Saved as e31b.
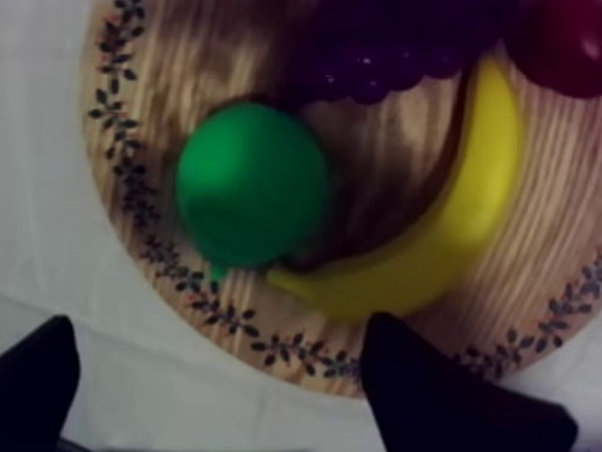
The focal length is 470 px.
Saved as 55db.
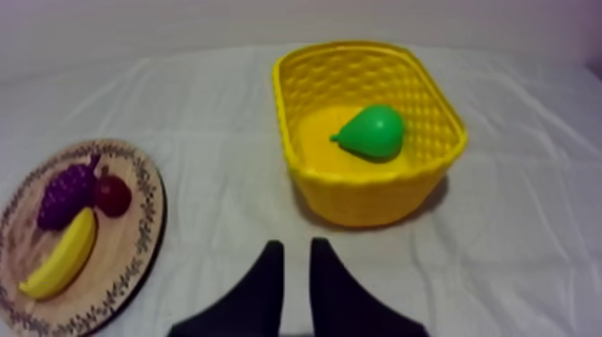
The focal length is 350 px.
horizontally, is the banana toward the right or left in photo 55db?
Left.
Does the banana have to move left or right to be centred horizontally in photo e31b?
Left.
